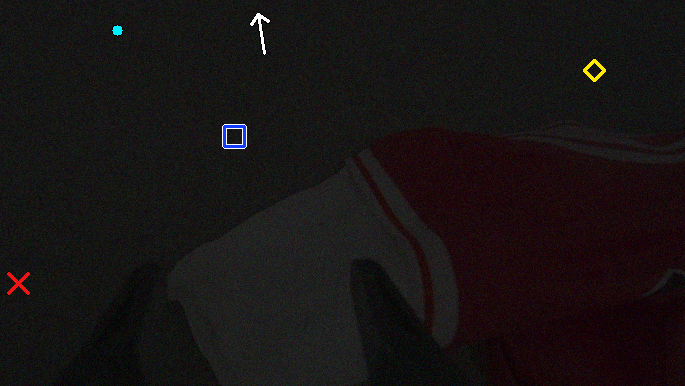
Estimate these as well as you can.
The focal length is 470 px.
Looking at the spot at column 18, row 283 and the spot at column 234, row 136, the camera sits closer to the spot at column 18, row 283.
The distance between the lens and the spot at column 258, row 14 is 33.0 centimeters.
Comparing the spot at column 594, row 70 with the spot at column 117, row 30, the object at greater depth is the spot at column 594, row 70.
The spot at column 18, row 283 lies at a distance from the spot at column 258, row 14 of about 23.5 centimeters.
